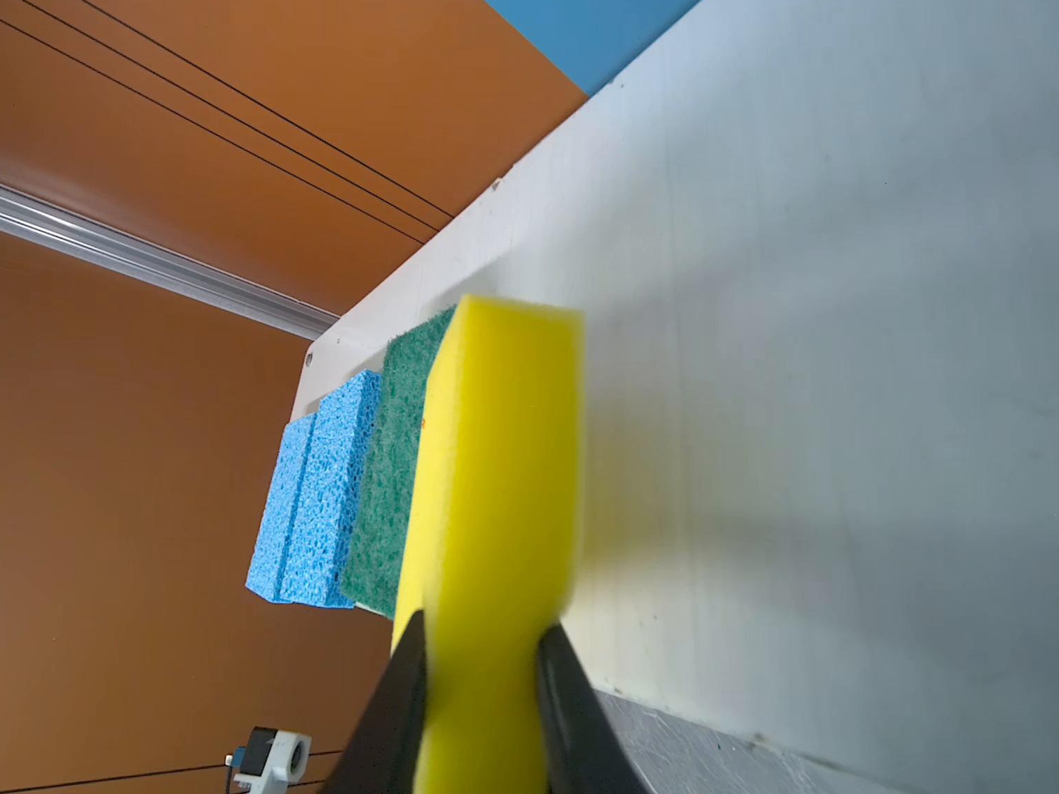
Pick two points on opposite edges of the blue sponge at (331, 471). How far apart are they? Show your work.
Real size ≈ 12.1 cm
Opposite edges: (315, 605), (342, 386)
Size in pixels = √((342 − 315)² + (605 − 386)²) = 221 px
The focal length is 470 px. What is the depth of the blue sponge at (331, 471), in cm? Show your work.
Distance from the camera = focal length × real size / size in pixels = 470 × 12.1 / 221 = 25.7 cm
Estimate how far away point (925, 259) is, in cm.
9.0
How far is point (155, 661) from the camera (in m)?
0.642
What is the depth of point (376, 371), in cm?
31.0
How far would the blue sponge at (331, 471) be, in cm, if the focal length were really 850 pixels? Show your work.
Distance from the camera = focal length × real size / size in pixels = 850 × 12.1 / 221 = 46.5 cm
